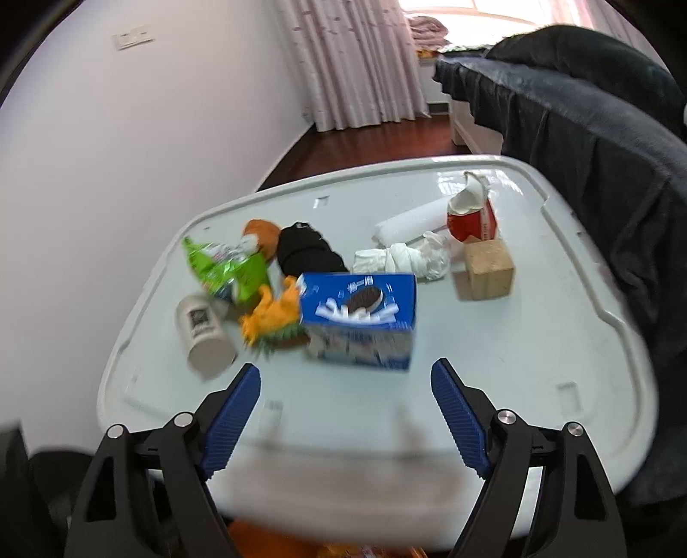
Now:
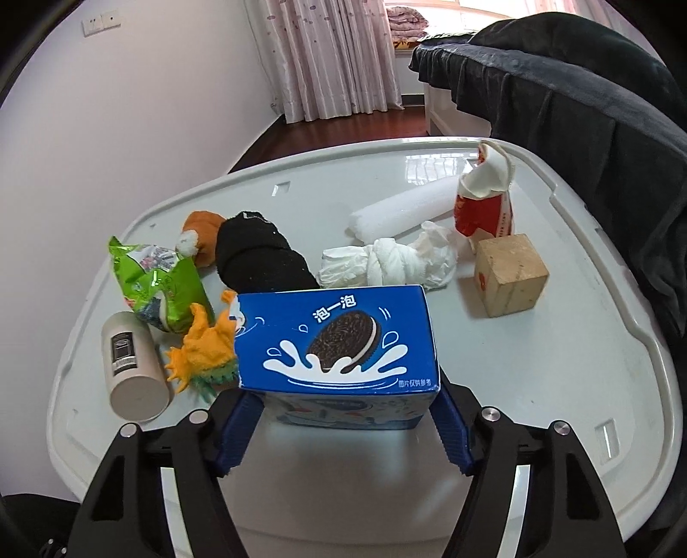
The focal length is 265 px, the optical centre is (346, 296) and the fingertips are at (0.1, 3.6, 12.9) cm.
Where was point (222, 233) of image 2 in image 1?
[282, 237]
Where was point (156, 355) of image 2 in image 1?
[223, 325]
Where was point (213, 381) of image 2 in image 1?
[274, 340]
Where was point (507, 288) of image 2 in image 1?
[481, 278]
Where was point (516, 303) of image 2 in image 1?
[493, 289]
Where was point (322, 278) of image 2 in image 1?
[354, 271]
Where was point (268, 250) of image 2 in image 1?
[316, 250]
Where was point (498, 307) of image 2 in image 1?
[479, 292]
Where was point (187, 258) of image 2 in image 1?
[254, 254]
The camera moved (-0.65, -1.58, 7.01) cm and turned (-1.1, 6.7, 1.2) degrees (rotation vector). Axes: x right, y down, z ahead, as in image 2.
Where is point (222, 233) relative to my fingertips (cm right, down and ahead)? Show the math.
Same point in image 1: (282, 237)
Lens distortion: too large to triangulate
Depth ≈ 15.9 cm
Right of the camera ≈ -8.2 cm
Down from the camera ≈ -4.2 cm
From the fingertips = (right, down, depth) − fingertips = (-8.2, -4.2, 15.9) − (0.1, 3.6, 12.9) = (-8.3, -7.8, 3.0) cm
Between the fingers? no
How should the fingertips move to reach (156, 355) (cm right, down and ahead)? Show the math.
Same point in image 1: (223, 325)
Lens distortion: too large to triangulate
Depth ≈ 15.1 cm
Right of the camera ≈ -13.7 cm
Down from the camera ≈ 4.3 cm
From the fingertips = (right, down, depth) − fingertips = (-13.7, 4.3, 15.1) − (0.1, 3.6, 12.9) = (-13.8, 0.7, 2.2) cm
Between the fingers? no
